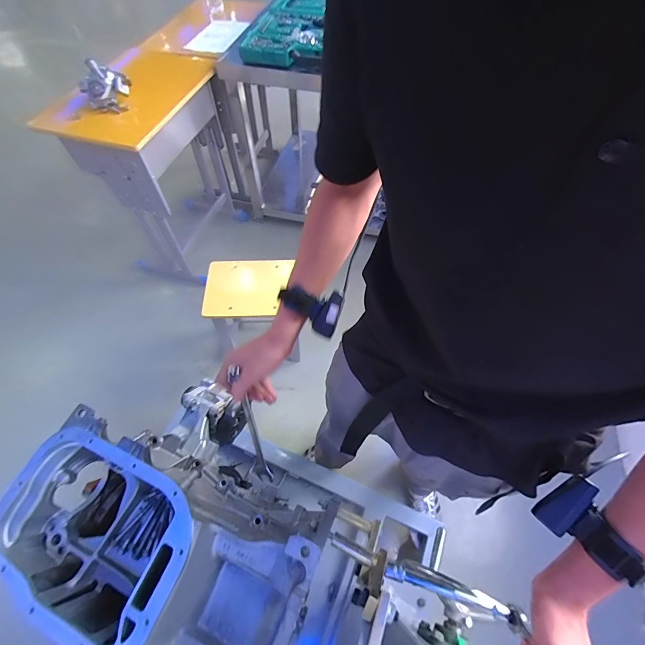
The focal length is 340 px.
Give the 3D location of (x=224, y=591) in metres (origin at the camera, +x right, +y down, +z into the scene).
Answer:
(-0.136, 0.374, 0.474)

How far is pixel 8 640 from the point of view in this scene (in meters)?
1.303

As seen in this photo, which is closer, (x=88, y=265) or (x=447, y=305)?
(x=447, y=305)

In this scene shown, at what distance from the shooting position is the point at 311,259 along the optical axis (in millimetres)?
472

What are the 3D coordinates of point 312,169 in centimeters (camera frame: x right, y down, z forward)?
(-6.1, -96.6, 214.4)

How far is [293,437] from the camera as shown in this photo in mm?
1260

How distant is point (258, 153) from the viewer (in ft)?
6.440

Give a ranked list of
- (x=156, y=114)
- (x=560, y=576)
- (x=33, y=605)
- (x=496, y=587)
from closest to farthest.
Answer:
(x=560, y=576) → (x=33, y=605) → (x=496, y=587) → (x=156, y=114)

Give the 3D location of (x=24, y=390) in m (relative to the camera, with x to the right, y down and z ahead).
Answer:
(-1.377, 0.316, 1.573)

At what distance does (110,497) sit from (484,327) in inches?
24.55

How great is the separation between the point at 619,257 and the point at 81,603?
2.337 ft

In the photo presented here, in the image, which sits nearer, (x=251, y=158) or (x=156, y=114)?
(x=156, y=114)

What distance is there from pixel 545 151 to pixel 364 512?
102.8 centimetres

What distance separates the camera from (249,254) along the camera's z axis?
1.779m

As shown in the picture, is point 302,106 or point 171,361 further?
point 302,106

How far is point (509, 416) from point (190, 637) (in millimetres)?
485

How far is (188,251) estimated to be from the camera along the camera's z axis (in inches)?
63.75

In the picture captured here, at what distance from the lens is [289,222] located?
1898 mm

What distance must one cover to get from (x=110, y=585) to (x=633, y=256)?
725 millimetres

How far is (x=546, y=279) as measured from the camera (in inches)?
11.03

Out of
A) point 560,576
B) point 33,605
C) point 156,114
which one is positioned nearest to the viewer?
point 560,576

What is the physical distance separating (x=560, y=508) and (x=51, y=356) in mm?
2016

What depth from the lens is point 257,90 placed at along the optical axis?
1755 millimetres
